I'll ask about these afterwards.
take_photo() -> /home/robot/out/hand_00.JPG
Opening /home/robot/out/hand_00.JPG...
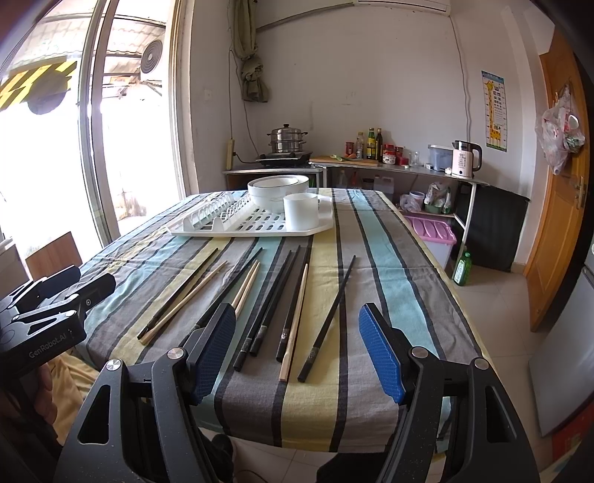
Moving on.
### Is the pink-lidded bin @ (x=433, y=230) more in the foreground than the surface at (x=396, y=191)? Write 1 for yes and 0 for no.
1

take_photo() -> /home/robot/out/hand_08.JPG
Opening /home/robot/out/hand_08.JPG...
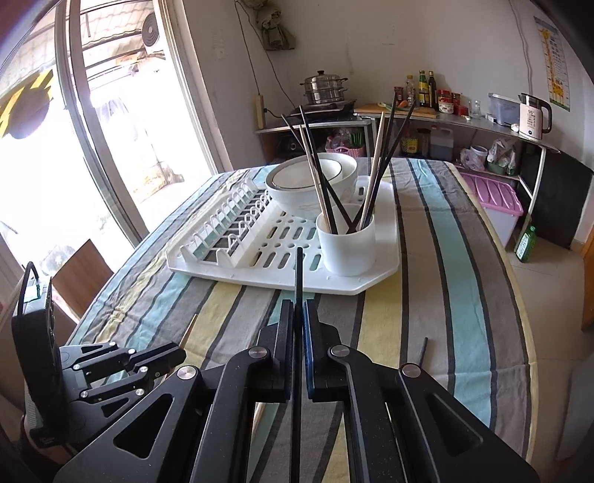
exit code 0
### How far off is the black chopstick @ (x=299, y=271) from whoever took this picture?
0.15 m or so.

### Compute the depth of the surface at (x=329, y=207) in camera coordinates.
It's 0.27 m away.

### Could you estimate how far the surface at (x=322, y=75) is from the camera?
Somewhere near 1.07 m.

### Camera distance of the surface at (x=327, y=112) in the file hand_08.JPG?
That's 1.09 m.

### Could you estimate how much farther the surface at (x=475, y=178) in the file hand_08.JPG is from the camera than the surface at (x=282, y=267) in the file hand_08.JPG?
The surface at (x=475, y=178) in the file hand_08.JPG is 0.76 m farther back.

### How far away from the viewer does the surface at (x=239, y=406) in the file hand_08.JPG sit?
Close to 0.05 m.

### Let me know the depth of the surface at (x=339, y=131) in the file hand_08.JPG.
Estimated at 1.19 m.

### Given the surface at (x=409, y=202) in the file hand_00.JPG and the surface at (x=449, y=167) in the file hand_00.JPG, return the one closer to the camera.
The surface at (x=449, y=167) in the file hand_00.JPG is the nearer one.

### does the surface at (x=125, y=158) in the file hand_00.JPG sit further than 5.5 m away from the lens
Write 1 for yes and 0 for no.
0

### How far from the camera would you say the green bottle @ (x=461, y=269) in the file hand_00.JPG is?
Around 1.27 m.

